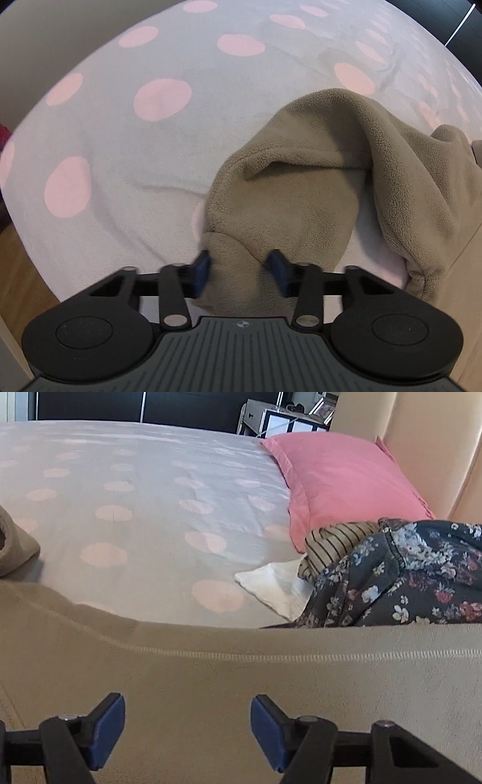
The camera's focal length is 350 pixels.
The vector from the striped garment at (336,541) to the white cloth at (271,583) has a length of 13.3 centimeters.
Comparing the floral garment at (431,578) and the white cloth at (271,583), the more distant object is the white cloth.
The bed at (120,455) and point (58,442) are 25.8 centimeters apart.
Between the bed at (120,455) and point (211,496), the more distant from the lens is the bed at (120,455).
